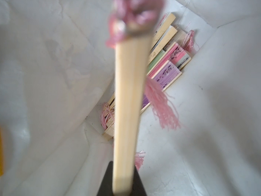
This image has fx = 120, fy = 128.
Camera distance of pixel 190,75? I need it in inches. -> 8.5 in
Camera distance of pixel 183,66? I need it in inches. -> 8.9 in
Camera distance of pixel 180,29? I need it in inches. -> 10.0 in
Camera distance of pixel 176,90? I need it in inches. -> 8.7 in
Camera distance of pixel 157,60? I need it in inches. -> 9.7 in
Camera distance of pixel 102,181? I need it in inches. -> 2.8 in
